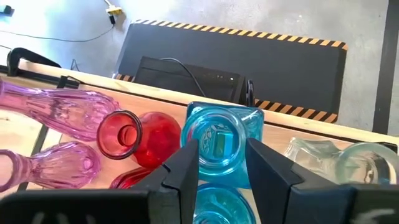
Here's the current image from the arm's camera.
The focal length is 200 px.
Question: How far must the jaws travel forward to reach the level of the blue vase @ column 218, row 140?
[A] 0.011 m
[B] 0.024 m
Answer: [B] 0.024 m

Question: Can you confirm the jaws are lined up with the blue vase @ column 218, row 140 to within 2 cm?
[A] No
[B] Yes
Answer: [B] Yes

